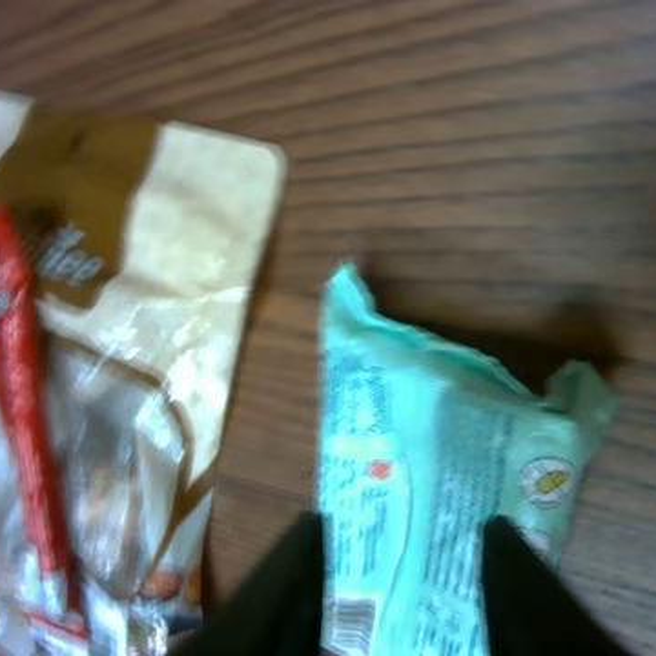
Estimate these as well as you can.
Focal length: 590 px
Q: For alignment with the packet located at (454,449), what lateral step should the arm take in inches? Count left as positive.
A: -0.4
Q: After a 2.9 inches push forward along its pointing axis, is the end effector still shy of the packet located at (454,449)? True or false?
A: False.
